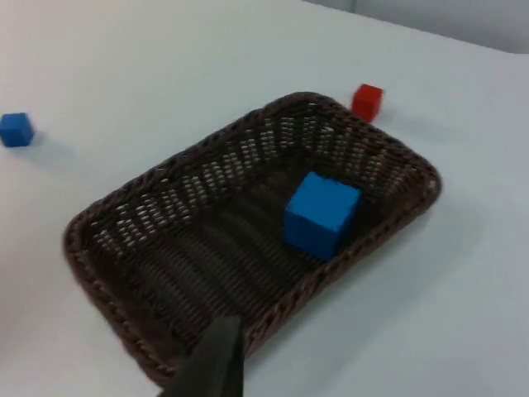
Question: real length of the brown wicker basket in centimetres?
Answer: 29.8 cm

Question: How far back from the lens is the brown wicker basket in centimetres?
Answer: 46.2 cm

